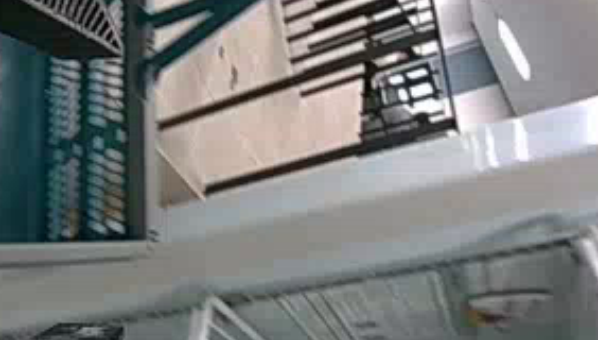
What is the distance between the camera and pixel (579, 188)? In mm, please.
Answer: 293 mm
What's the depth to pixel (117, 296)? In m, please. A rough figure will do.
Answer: 0.40 m
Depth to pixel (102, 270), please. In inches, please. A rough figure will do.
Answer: 15 in
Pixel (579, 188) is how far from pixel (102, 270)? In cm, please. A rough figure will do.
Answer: 37 cm
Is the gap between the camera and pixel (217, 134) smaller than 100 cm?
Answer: Nope
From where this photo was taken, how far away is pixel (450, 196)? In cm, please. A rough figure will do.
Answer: 30 cm
